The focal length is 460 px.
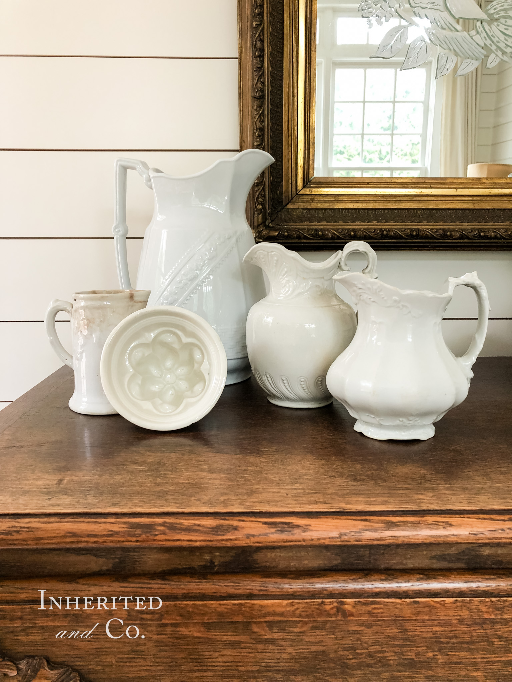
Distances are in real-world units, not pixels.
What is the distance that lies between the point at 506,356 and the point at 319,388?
59 cm

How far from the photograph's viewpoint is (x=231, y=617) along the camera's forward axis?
0.38 m

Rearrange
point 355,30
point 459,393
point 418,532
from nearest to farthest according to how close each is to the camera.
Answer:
1. point 418,532
2. point 459,393
3. point 355,30

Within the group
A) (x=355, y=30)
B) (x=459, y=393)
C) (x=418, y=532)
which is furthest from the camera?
(x=355, y=30)

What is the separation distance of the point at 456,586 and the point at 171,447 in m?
0.31

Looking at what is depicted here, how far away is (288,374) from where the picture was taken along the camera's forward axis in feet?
2.06

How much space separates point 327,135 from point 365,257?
0.25 meters

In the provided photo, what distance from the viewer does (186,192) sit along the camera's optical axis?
2.33 feet

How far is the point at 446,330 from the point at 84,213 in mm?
812

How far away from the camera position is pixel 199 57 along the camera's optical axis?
91 cm

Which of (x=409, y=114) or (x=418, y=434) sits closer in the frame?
(x=418, y=434)

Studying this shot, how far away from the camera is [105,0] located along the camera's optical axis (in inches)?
35.1

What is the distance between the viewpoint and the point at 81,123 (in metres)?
0.93

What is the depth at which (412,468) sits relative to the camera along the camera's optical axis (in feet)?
1.54

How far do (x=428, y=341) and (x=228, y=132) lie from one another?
64 cm

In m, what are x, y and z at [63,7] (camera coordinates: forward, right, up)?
(0.89, -0.37, 0.65)

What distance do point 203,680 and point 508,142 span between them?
101cm

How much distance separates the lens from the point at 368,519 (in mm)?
381

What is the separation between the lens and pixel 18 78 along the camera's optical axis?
92 cm

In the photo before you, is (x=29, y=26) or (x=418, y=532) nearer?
(x=418, y=532)

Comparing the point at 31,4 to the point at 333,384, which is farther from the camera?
the point at 31,4

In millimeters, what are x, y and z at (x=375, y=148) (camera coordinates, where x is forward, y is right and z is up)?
(901, 234, 376)

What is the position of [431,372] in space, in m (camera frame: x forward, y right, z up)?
(0.51, 0.20, -0.03)
